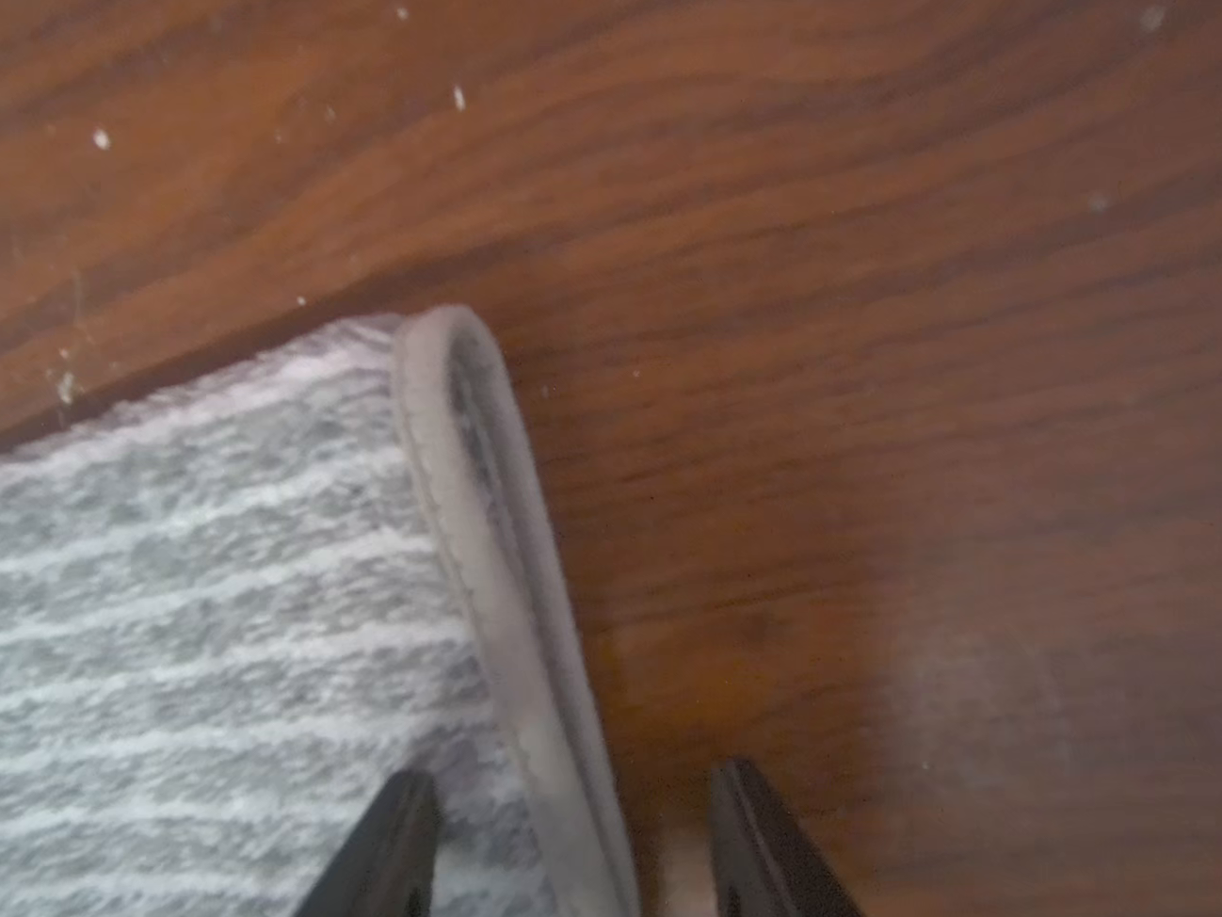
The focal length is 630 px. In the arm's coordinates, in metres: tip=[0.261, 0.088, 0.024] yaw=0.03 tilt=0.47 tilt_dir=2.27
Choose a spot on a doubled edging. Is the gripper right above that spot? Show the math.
Doubled edging: pixel (500, 557)
Spot straight below the gripper: (538, 800)
Offset right in the image ≈ -0.004 m
Offset up in the image ≈ 0.036 m
Image right, in the arm's axes = (cos(yaw), sin(yaw)) = (cos(0.03), sin(0.03)) = (1.000, 0.030)
Image up, in the arm's axes = (-sin(yaw), cos(yaw)) = (-0.030, 1.000)
Move = offset right × image right + offset up × image up = -0.004 × (1.000, 0.030) + 0.036 × (-0.030, 1.000) = (-0.005, 0.036) m
Goal = tip + move = (0.261, 0.088) + (-0.005, 0.036) = (0.256, 0.124) m
Distance to move = √((-0.005)² + 0.036²) = 0.036 m
Lined up (within 0.02 m)? 0.036 ≥ 0.02, so no
